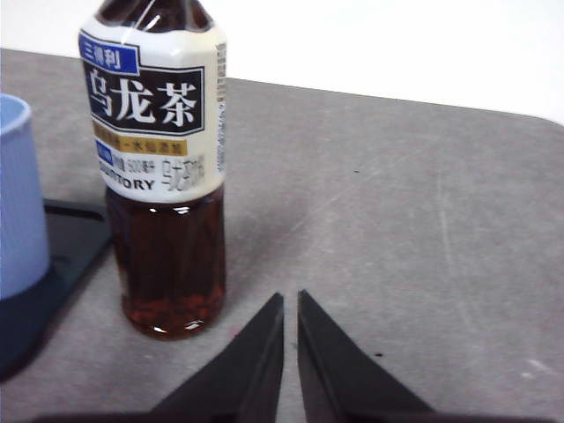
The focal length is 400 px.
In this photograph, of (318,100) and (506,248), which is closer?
(506,248)

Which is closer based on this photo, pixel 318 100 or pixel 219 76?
pixel 219 76

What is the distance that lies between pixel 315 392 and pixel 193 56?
133 mm

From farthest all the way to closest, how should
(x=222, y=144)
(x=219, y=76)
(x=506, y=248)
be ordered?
(x=506, y=248), (x=222, y=144), (x=219, y=76)

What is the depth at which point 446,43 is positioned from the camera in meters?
0.629

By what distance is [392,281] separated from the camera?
30.7cm

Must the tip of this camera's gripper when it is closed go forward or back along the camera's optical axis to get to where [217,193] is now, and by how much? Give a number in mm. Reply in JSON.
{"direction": "forward", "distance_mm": 81}

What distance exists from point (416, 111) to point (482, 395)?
0.501 metres

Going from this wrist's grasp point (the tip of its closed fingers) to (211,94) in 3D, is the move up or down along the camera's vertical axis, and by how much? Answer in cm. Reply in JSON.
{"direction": "up", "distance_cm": 8.0}

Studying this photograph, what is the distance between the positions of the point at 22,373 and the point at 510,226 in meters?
0.408

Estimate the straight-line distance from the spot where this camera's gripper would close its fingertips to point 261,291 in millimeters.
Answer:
164

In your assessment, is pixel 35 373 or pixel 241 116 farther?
pixel 241 116

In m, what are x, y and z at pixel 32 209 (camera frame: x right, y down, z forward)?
(-0.152, 0.000, 0.236)

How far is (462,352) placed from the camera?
0.849 feet

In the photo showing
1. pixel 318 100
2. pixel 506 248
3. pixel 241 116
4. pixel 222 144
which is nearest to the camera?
pixel 222 144

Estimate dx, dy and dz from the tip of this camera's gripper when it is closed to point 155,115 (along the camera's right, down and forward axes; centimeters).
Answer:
(-5.6, -6.9, 4.2)

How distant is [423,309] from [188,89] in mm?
221

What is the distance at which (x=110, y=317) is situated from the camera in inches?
9.85

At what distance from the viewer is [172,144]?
173mm

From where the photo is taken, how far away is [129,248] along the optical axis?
20.9 centimetres

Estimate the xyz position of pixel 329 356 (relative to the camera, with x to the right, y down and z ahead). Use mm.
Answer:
(8, 31, 83)

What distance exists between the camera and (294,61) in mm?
660

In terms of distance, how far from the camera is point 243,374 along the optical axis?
7.7 centimetres

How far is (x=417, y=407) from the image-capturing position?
6.7cm

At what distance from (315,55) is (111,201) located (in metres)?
0.535

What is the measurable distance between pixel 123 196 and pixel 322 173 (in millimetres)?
278

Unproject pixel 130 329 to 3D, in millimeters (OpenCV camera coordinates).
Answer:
(-97, 73, 245)
